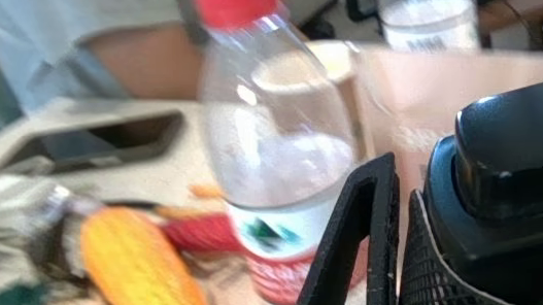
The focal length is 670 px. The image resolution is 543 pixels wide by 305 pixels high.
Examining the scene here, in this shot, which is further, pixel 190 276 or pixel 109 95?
pixel 109 95

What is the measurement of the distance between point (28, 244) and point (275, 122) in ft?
0.946

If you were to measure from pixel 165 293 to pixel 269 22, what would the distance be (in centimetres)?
18.7

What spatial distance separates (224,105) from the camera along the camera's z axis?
0.282 meters

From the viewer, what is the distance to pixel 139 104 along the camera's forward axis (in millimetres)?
770

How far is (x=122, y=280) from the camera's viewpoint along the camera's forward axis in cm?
41.2

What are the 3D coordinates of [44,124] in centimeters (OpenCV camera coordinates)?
(-23.2, -2.7, 77.3)

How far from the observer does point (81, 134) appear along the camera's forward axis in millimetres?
718

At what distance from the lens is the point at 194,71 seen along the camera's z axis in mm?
802

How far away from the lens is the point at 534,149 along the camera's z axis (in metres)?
0.071

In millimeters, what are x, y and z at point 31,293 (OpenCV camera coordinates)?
(-147, 89, 449)

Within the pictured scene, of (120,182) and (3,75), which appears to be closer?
(120,182)

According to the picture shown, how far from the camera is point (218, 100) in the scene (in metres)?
0.283

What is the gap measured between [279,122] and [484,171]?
8.28 inches

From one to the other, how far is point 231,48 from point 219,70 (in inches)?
0.41

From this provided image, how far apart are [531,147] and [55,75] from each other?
810mm

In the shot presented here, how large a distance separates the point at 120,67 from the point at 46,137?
0.119 m

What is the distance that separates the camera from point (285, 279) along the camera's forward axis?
0.307 meters

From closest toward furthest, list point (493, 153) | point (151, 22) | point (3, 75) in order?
point (493, 153), point (151, 22), point (3, 75)

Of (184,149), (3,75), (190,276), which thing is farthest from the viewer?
(3,75)

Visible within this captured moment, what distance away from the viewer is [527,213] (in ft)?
0.231

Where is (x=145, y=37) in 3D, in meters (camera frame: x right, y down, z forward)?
(-0.130, -0.123, 0.784)
